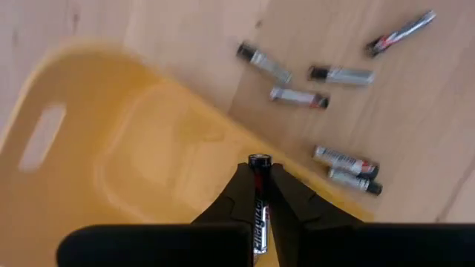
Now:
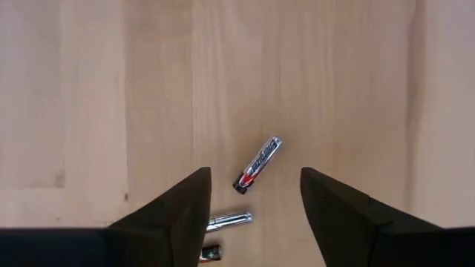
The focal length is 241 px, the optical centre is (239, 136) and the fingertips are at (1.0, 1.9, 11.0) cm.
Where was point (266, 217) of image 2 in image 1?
[376, 88]
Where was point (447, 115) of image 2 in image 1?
out of view
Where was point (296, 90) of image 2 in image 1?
out of view
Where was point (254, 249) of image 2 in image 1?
[353, 114]
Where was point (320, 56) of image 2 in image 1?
out of view
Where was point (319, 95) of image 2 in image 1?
out of view
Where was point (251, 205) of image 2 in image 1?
[372, 71]
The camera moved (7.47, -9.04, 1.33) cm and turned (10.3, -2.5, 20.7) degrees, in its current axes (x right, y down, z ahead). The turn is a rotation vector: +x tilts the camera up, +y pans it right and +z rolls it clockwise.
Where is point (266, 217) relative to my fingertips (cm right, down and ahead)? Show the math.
Same point in image 1: (376, 88)
Lens distortion: small
Without the rotation = (376, 88) rotated by (-10.3, 2.5, -20.7) degrees = (367, 84)
Parallax in y = 84 − 217 = -133 px
Pixels from centre = 84 − 136 = -52 px
Depth = (focal length × move down − pixels from centre × move ahead) ÷ parallax = (241 × (-9.04) − (-52) × 1.33) ÷ (-133) = (-2178.64 − (-69.16)) ÷ (-133) = -2109.48 ÷ (-133) = 15.9 cm
Right of the camera = (x − centre x) × depth ÷ focal length = (266 − 239) × 15.9 ÷ 241 = 1.8 cm
Down from the camera = (y − centre y) × depth ÷ focal length = (217 − 136) × 15.9 ÷ 241 = 5.3 cm
Offset = (right, down, depth) − fingertips = (1.8, 5.3, 15.9) − (1.0, 1.9, 11.0) = (0.8, 3.4, 4.9) cm
Between the fingers? no
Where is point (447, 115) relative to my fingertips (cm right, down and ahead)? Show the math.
Same point in image 1: out of view, so can't triangulate
Depth ≈ 14.8 cm
Right of the camera ≈ 13.0 cm
Down from the camera ≈ -1.3 cm
Offset = (right, down, depth) − fingertips = (13.0, -1.3, 14.8) − (1.0, 1.9, 11.0) = (12.0, -3.2, 3.8) cm
Between the fingers? no
